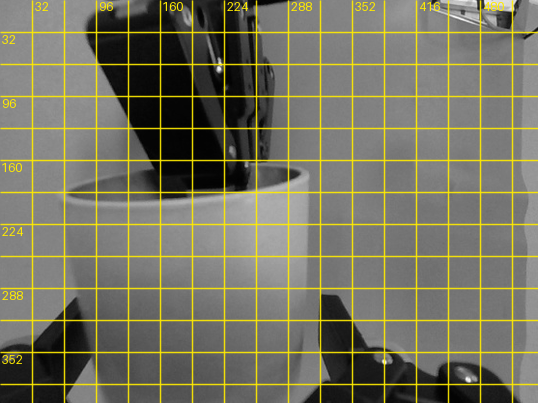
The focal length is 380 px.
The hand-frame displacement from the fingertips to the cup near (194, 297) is 0 mm to the left, 33 mm up and 55 mm back.
